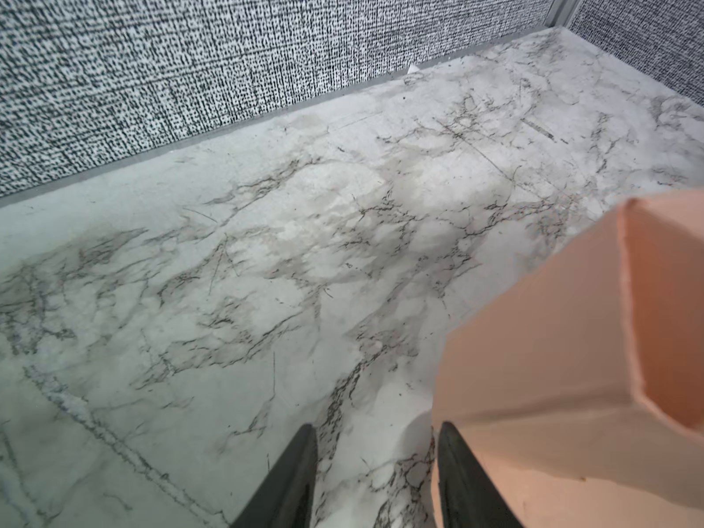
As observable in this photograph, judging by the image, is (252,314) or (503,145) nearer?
(252,314)

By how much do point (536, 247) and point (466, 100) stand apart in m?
0.20

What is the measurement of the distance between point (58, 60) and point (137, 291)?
16.4 cm

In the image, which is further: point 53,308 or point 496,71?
point 496,71

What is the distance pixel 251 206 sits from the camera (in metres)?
0.23

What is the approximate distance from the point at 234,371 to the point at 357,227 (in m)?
0.12

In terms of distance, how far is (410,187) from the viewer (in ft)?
0.85

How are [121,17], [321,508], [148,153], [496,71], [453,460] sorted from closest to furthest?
[453,460] → [321,508] → [121,17] → [148,153] → [496,71]

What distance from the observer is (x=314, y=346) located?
0.18 m

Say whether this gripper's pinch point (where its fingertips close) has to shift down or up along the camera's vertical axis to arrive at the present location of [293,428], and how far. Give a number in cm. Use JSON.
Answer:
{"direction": "down", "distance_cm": 2.9}

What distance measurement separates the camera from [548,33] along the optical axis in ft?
1.51

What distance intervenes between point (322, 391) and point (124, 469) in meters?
0.10

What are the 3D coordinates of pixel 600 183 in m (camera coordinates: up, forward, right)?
(0.077, 0.282, 0.253)

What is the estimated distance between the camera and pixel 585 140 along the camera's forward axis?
31.8 centimetres

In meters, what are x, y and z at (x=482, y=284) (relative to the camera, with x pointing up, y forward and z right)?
(-0.014, 0.212, 0.098)

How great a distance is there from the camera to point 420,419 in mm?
164

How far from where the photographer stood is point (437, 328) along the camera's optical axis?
0.630 feet

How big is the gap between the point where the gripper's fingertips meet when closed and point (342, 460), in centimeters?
7.4

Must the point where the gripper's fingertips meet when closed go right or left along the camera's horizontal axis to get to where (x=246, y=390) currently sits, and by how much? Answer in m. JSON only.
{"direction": "left", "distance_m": 0.065}

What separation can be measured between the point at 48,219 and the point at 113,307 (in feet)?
0.28

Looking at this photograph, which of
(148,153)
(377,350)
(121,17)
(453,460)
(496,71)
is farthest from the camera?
(496,71)

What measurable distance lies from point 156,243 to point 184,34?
16.3 cm

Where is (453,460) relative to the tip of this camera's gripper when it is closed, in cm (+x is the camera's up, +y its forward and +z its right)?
(0.5, -1.9, 1.9)

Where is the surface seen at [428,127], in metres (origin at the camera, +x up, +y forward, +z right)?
(0.132, 0.304, 0.081)

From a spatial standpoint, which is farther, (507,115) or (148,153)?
(507,115)

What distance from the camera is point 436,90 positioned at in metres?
0.34

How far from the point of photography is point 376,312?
0.642ft
